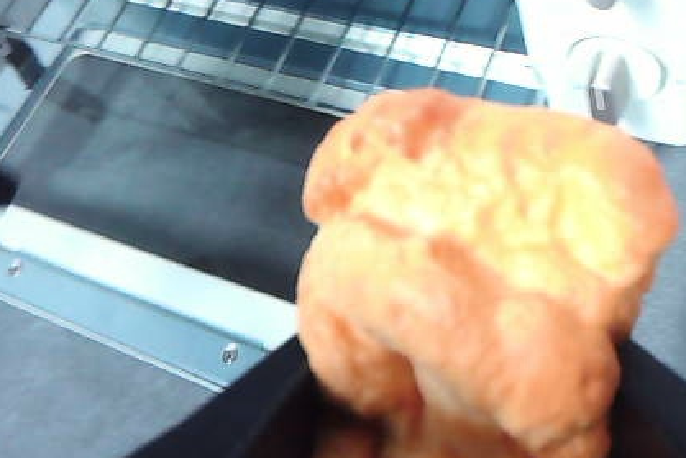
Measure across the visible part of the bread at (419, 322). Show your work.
True size ≈ 4.2 cm
Edges: (300, 319), (631, 329)
Size in pixels = sqrt((631 - 300)^2 + (329 - 319)^2) = 331 px
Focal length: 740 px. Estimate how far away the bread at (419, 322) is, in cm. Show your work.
Depth = focal length * true size / size in pixels = 740 * 4.2 / 331 = 9.4 cm
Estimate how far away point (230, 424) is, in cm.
8.5
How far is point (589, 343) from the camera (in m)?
0.087
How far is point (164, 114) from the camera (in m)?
0.425
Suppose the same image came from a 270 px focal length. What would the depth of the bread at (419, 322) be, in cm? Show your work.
Depth = focal length * true size / size in pixels = 270 * 4.2 / 331 = 3.4 cm
